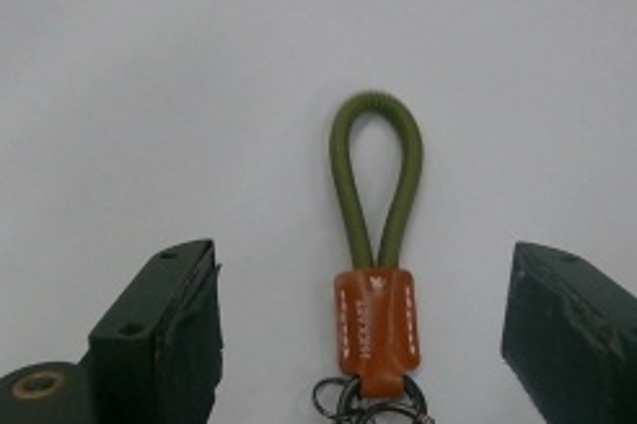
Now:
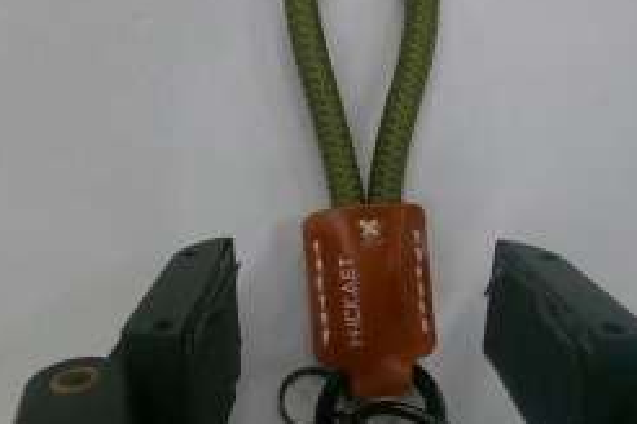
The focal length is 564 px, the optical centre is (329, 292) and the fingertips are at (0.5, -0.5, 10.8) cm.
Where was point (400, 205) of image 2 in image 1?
[396, 270]
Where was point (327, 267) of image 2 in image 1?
[349, 307]
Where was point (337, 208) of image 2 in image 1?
[356, 270]
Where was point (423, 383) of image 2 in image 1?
[410, 388]
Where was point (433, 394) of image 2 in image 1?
[417, 395]
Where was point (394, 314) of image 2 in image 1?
[391, 340]
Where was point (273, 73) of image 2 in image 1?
[320, 192]
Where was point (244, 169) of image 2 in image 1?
[298, 247]
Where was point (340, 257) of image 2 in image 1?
[357, 300]
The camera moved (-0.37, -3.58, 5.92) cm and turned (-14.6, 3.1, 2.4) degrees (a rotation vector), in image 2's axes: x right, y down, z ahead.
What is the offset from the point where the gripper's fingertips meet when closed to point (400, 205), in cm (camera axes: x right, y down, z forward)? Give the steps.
Match in image 1: (396, 270)
Lens distortion: small
Without the rotation = (396, 270) rotated by (14.6, -3.1, -2.4) degrees = (363, 120)
Disparity in y = 120 − 205 = -85 px
Pixels from centre = 120 − 292 = -172 px
Depth = (focal length × move down − pixels from centre × move ahead) / disparity = (564 × (-3.58) − (-172) × 5.92) / (-85) = (-2019.12 − (-1018.24)) / (-85) = -1000.88 / (-85) = 11.8 cm
Right of the camera = (x − centre x) × depth / focal length = (400 − 329) × 11.8 / 564 = 1.5 cm
Down from the camera = (y − centre y) × depth / focal length = (205 − 292) × 11.8 / 564 = -1.8 cm
Offset = (right, down, depth) − fingertips = (1.5, -1.8, 11.8) − (0.5, -0.5, 10.8) = (1.0, -1.3, 1.0) cm
Would the fingertips close on that exact spot? maybe
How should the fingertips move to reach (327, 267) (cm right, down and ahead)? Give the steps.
Match in image 1: (349, 307)
Lens distortion: small
Without the rotation = (349, 307) rotated by (14.6, -3.1, -2.4) degrees = (316, 161)
Disparity in y = 161 − 267 = -106 px
Pixels from centre = 161 − 292 = -131 px
Depth = (focal length × move down − pixels from centre × move ahead) / disparity = (564 × (-3.58) − (-131) × 5.92) / (-106) = (-2019.12 − (-775.52)) / (-106) = -1243.6 / (-106) = 11.7 cm
Right of the camera = (x − centre x) × depth / focal length = (327 − 329) × 11.7 / 564 = 0.0 cm
Down from the camera = (y − centre y) × depth / focal length = (267 − 292) × 11.7 / 564 = -0.5 cm
Offset = (right, down, depth) − fingertips = (0.0, -0.5, 11.7) − (0.5, -0.5, 10.8) = (-0.5, 0.0, 0.9) cm
Would the fingertips close on that exact spot? maybe
